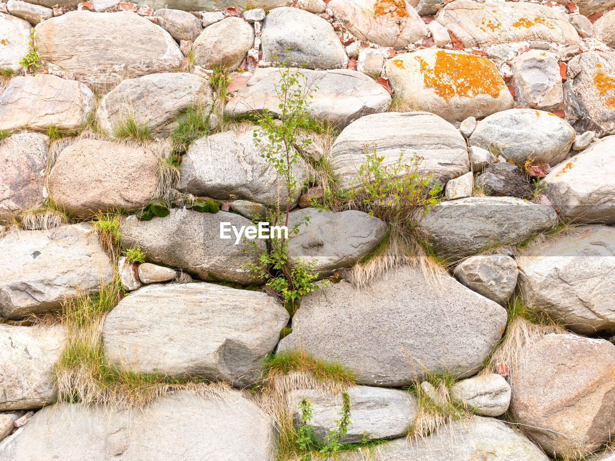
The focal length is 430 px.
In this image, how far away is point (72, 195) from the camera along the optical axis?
3.49 metres

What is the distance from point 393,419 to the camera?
3010mm

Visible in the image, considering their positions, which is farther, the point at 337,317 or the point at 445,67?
the point at 445,67

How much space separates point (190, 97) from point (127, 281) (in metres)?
1.68

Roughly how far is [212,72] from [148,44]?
647 mm

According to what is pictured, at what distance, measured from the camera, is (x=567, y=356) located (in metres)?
3.15

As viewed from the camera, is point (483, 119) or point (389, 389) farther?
point (483, 119)

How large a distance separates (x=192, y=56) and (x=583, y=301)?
4.00m

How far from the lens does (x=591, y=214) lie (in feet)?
11.4

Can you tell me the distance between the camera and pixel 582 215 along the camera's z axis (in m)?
3.49

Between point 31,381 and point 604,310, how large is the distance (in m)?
4.17

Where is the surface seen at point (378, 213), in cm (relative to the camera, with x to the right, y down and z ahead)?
(57, -14, 348)

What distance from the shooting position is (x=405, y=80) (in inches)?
162

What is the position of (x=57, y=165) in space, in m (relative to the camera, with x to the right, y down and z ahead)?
(-2.07, -0.54, 3.58)

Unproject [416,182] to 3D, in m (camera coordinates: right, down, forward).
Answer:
(0.87, -0.38, 3.45)

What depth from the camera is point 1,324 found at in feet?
10.6

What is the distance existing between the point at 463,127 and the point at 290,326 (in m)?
2.34

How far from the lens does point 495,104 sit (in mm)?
4036

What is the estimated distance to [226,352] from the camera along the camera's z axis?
3.19 metres

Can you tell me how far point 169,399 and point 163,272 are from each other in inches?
36.7
